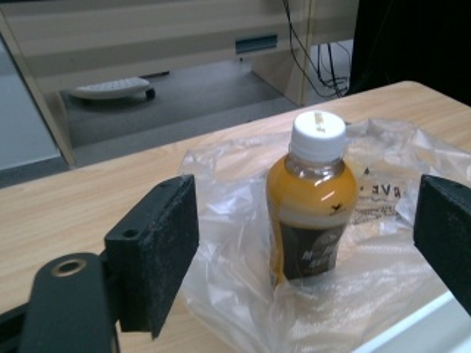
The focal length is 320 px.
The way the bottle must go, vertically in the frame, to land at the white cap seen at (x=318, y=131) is up.
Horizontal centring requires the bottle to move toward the left.
